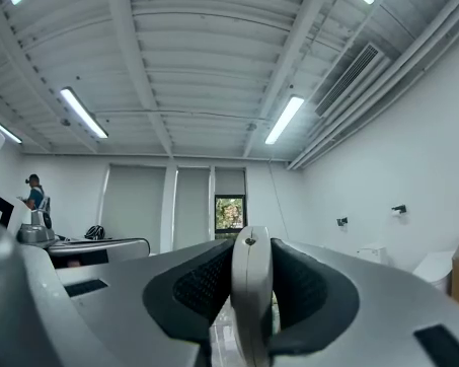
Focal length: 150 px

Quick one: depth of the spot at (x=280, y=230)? 3.90 m
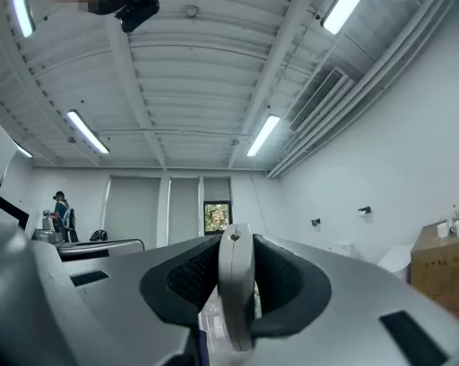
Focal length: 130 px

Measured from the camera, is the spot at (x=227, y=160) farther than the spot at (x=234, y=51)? Yes
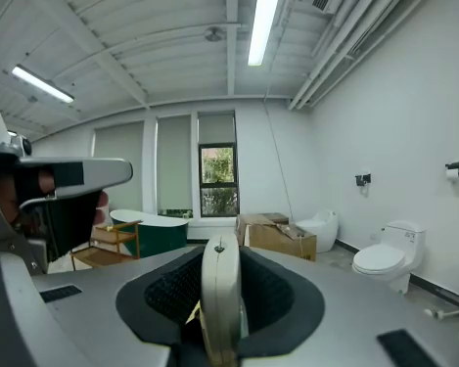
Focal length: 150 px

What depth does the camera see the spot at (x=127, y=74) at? 1.96 m
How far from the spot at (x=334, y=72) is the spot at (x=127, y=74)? 3.68 m
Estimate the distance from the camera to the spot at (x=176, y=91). 2.76 m
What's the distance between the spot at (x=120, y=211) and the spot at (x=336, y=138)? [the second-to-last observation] 5.92 m
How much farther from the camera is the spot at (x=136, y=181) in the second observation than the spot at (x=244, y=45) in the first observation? 2.38 m
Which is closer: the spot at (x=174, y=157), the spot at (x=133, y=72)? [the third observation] The spot at (x=133, y=72)
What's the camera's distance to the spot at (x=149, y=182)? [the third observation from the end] 4.01 m
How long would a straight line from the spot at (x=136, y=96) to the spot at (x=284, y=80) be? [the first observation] 2.46 m
